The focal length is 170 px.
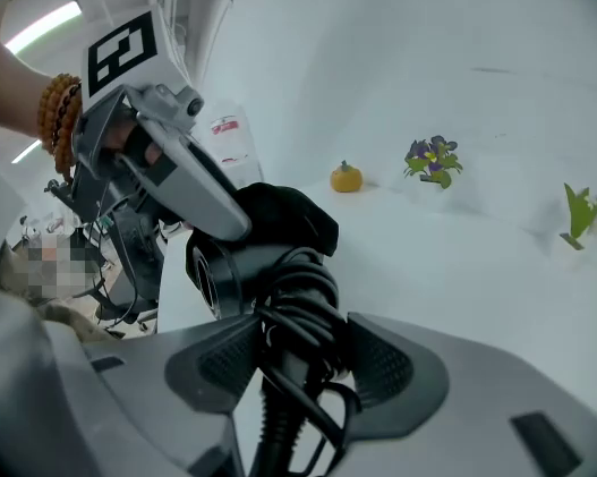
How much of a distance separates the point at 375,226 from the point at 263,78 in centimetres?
102.0

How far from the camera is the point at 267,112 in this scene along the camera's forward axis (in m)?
0.83

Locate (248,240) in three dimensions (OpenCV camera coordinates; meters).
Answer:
(-0.039, 0.002, 0.132)

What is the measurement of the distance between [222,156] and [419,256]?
4.415 feet

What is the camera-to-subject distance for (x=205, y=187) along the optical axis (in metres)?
0.10

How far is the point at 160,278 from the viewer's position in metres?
0.74

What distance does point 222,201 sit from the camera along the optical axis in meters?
0.11

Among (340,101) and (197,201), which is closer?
(197,201)

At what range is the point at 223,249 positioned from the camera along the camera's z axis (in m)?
0.12

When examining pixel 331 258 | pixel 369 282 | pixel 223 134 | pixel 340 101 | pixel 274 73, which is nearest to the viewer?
pixel 369 282

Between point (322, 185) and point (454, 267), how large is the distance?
47.9 centimetres

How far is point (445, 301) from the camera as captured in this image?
0.512ft

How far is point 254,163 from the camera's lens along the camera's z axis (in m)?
1.20

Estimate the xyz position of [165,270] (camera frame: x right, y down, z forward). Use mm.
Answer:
(-269, 68, 297)

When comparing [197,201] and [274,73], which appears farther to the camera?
[274,73]

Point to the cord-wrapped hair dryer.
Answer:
(225, 274)

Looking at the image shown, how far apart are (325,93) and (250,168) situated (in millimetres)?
852

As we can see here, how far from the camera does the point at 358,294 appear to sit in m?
0.20
